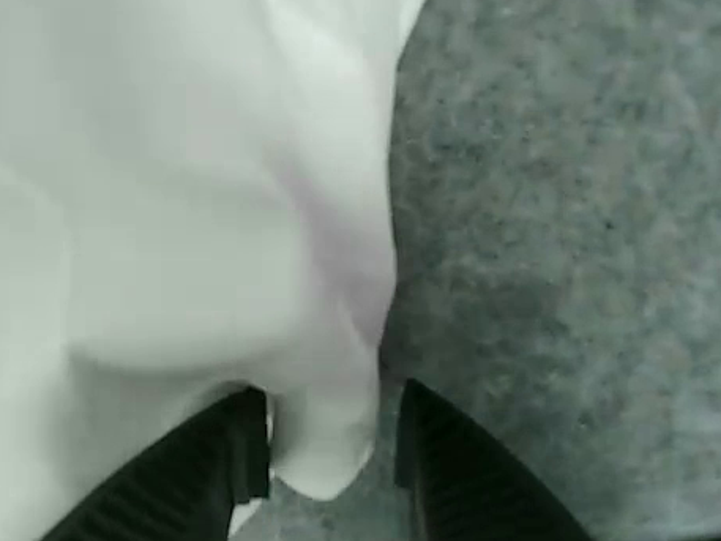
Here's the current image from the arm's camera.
Less than 4 inches between the lens and point x=658, y=497?
No
farther from camera: point x=179, y=401 or point x=623, y=11?
Comparing point x=623, y=11 and point x=179, y=401, the more distant object is point x=179, y=401.
What is the distance between the camera and point x=355, y=67?
The distance between the lens and point x=355, y=67 is 5.1 inches.
Say the depth of point x=664, y=298.
Measured from the camera, point x=664, y=298 is 5.1 inches away.
Looking at this photo, what's the depth of point x=456, y=309?
The range from the camera to point x=456, y=309 is 5.0 inches.
